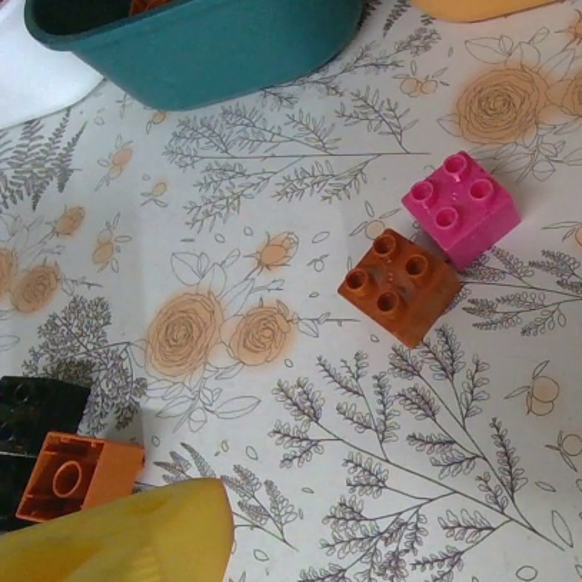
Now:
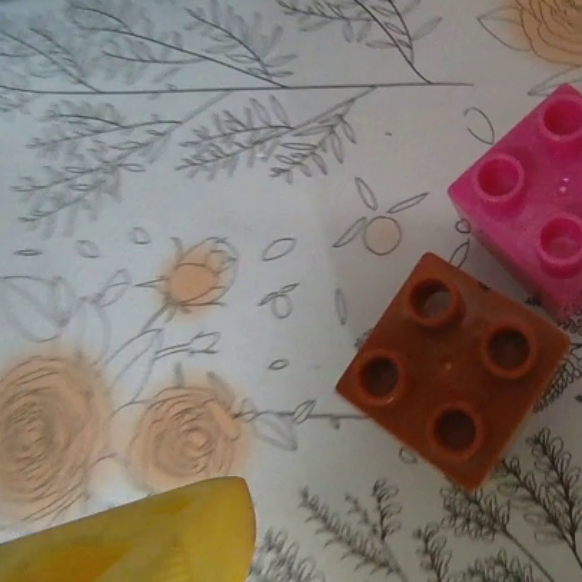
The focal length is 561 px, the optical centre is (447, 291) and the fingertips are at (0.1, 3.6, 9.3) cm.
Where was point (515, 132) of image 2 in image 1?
[435, 173]
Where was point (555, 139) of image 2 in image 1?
[450, 175]
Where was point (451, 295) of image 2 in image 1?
[393, 243]
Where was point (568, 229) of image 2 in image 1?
[449, 214]
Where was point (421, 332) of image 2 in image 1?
[378, 260]
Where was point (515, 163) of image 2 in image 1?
[428, 185]
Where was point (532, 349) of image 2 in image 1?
[425, 265]
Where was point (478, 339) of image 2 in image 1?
[403, 262]
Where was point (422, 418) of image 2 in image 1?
[374, 299]
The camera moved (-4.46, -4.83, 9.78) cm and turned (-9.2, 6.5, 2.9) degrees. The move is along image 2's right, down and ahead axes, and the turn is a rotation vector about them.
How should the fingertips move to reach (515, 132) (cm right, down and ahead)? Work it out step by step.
Match in image 1: (435, 173)
Lens distortion: small
Without the rotation = (435, 173) rotated by (9.2, -6.5, -2.9) degrees = (360, 76)
Parallax in x = 360 - 515 = -155 px
Pixels from centre = 360 - 447 = -87 px
Depth = (focal length × move right - pixels from centre × move ahead) / parallax = (561 × (-4.46) - (-87) × 9.78) / (-155) = (-2502.06 - (-850.86)) / (-155) = -1651.2 / (-155) = 10.7 cm
Right of the camera = (x - centre x) × depth / focal length = (515 - 447) × 10.7 / 561 = 1.3 cm
Down from the camera = (y - centre y) × depth / focal length = (132 - 291) × 10.7 / 561 = -3.0 cm
From the fingertips = (right, down, depth) - fingertips = (1.3, -3.0, 10.7) - (0.1, 3.6, 9.3) = (1.2, -6.6, 1.4) cm
Would closing now pinch that exact spot? no
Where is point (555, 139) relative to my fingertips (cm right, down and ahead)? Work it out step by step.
Match in image 1: (450, 175)
Lens distortion: small
Without the rotation = (450, 175) rotated by (9.2, -6.5, -2.9) degrees = (376, 77)
Parallax in x = 376 - 555 = -179 px
Pixels from centre = 376 - 447 = -71 px
Depth = (focal length × move right - pixels from centre × move ahead) / parallax = (561 × (-4.46) - (-71) × 9.78) / (-179) = (-2502.06 - (-694.38)) / (-179) = -1807.68 / (-179) = 10.1 cm
Right of the camera = (x - centre x) × depth / focal length = (555 - 447) × 10.1 / 561 = 1.9 cm
Down from the camera = (y - centre y) × depth / focal length = (139 - 291) × 10.1 / 561 = -2.7 cm
From the fingertips = (right, down, depth) - fingertips = (1.9, -2.7, 10.1) - (0.1, 3.6, 9.3) = (1.8, -6.3, 0.8) cm
Would closing now pinch that exact spot? no
